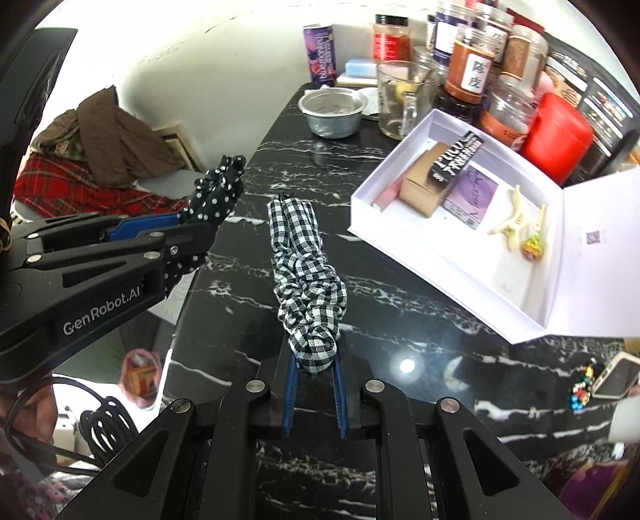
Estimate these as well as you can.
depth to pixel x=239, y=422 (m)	0.060
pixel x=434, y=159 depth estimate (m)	0.241
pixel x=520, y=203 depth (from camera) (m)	0.231
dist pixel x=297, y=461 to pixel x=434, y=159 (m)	0.350
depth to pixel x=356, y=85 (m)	0.368
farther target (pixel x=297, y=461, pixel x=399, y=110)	pixel x=399, y=110
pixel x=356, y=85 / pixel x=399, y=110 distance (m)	0.184
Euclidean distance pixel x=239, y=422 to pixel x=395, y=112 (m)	0.355
